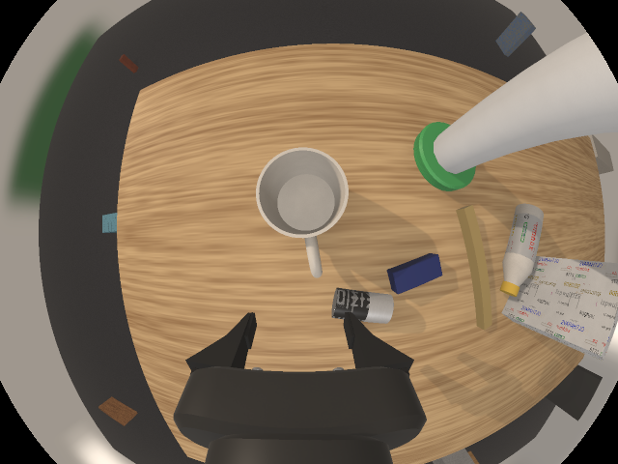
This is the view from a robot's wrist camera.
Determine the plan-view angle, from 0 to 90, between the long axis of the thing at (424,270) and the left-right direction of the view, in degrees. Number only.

17

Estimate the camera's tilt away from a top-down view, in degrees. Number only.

3

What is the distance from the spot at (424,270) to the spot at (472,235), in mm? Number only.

83

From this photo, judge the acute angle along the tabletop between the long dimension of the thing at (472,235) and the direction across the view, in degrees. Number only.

71

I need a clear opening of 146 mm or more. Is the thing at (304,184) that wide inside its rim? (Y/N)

N

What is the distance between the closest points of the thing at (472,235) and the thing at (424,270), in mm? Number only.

58

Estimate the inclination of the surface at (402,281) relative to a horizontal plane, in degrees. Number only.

0

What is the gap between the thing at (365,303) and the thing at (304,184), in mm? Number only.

27

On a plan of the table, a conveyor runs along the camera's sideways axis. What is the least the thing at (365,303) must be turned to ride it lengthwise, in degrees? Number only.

9

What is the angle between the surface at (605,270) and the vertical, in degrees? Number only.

0

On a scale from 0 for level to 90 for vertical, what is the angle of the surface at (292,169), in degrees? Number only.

84

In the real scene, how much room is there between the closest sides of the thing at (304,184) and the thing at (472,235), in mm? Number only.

154

